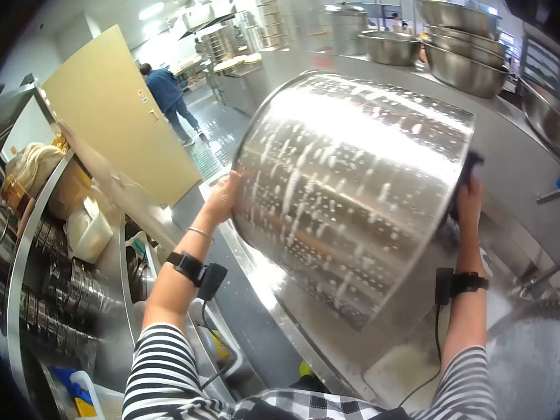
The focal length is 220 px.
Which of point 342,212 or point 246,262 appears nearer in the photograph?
point 342,212

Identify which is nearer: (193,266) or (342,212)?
(342,212)

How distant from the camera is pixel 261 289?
0.62 meters

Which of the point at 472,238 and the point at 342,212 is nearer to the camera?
the point at 342,212

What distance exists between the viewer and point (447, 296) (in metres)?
0.27

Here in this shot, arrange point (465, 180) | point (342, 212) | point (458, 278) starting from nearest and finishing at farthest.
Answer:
point (342, 212)
point (458, 278)
point (465, 180)

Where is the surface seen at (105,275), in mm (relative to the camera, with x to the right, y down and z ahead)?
(-667, 238, 585)

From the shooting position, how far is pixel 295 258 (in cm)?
30.2

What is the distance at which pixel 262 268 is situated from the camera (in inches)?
26.47

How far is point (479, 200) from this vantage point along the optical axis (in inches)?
11.91

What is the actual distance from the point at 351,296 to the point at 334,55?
2.633 ft

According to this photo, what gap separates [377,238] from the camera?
201mm

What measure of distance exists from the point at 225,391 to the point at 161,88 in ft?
10.03

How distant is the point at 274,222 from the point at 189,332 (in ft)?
2.62

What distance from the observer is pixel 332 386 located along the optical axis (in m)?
0.39

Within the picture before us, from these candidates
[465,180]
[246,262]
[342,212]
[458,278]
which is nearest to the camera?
[342,212]

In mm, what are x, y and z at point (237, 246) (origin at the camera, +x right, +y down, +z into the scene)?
(-148, 125, 731)

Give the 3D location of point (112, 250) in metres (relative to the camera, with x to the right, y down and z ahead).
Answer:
(-0.667, 0.152, 0.649)

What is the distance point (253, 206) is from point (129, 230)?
1293mm

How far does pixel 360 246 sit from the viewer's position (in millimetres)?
216

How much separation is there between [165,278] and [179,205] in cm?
194.6

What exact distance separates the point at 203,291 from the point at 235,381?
2.911 ft

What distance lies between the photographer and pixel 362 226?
21.5cm
